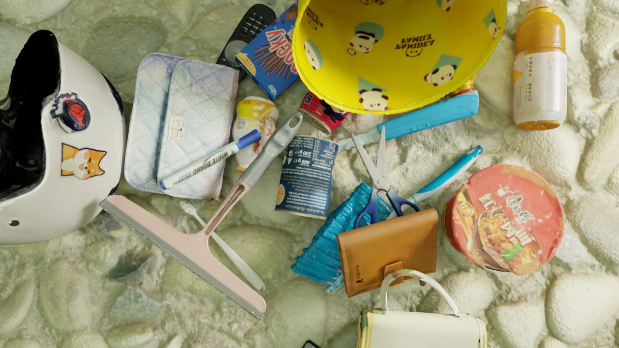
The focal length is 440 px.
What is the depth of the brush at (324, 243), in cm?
63.4
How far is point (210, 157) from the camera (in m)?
0.583
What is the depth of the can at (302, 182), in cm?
62.6
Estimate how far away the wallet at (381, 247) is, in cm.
58.4
